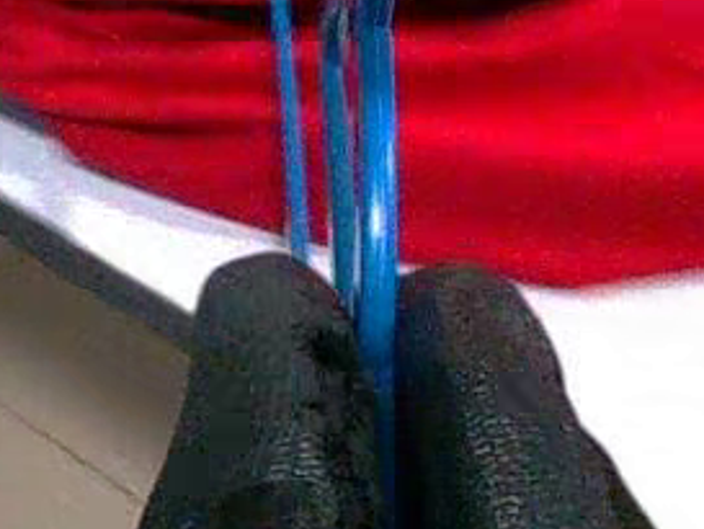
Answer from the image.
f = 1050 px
A string stretched from the point at (594,14) to the point at (63,259) would measure 15 centimetres.
A string stretched from the point at (241,143) to the point at (161,169) would measure 2 centimetres.
A string stretched from the point at (483,169) to the point at (207,171) would measure 7 centimetres.
